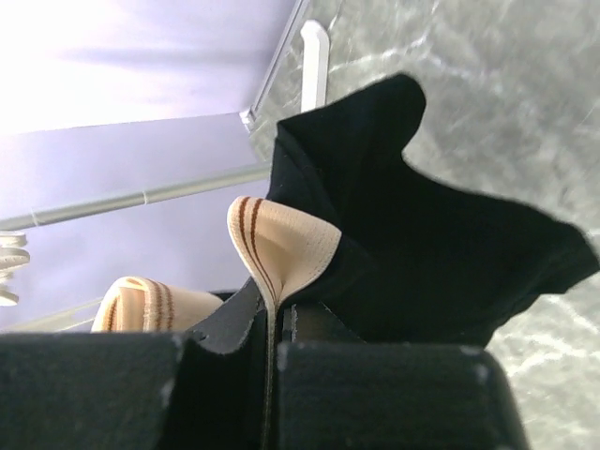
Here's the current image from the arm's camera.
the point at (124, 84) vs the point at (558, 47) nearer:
point at (558, 47)
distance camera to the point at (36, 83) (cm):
49.8
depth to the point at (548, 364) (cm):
34.4
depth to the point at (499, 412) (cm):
3.1
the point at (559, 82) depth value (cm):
28.5
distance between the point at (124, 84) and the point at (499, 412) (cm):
64.8
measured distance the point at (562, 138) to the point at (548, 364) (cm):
20.9
